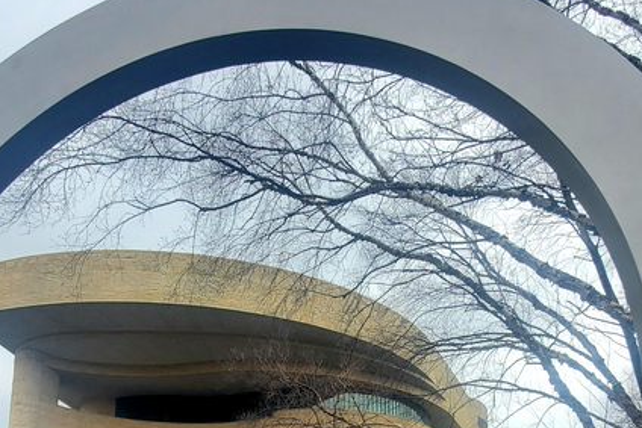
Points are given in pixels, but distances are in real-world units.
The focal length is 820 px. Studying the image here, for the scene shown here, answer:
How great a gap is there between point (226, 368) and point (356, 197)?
1016 inches

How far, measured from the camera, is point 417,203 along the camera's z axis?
1115 cm

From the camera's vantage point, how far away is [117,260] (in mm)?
32823

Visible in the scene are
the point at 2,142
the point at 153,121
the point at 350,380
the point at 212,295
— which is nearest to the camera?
the point at 2,142

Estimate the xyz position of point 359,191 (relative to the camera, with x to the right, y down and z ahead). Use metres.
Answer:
(0.50, -0.29, 10.67)

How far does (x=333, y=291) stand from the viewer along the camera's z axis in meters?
31.1

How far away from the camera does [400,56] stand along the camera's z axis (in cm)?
406

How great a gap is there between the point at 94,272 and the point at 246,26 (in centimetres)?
3000

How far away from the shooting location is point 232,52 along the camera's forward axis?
4278mm

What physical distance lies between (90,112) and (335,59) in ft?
4.29

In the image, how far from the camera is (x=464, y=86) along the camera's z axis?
400cm

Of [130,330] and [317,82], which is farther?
[130,330]

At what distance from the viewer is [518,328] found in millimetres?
10929

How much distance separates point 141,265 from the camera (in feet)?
109

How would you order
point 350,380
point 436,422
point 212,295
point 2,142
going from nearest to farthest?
point 2,142 < point 350,380 < point 212,295 < point 436,422

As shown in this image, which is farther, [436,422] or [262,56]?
[436,422]

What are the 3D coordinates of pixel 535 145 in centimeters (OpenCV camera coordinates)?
(102, -32, 394)

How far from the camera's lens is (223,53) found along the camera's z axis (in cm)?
428

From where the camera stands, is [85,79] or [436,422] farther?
[436,422]

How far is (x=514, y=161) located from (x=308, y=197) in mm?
2751

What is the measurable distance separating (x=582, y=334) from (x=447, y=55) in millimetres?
8338

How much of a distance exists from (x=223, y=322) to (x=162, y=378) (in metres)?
6.93

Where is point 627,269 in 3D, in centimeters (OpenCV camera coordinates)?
(131, 24, 350)
